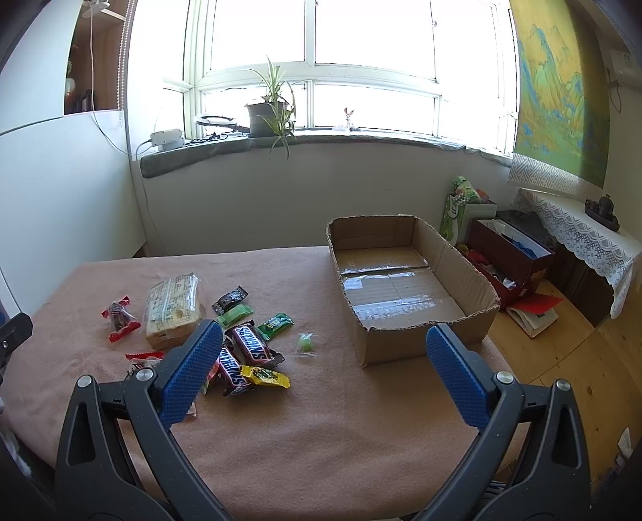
Depth to the wrapped bread loaf at [172, 309], please.

25.5 cm

Depth estimate for the yellow candy at [264, 377], please.

20.0 cm

Please determine whether the dark red box at [510, 257] is closer to the camera than point [376, 196].

yep

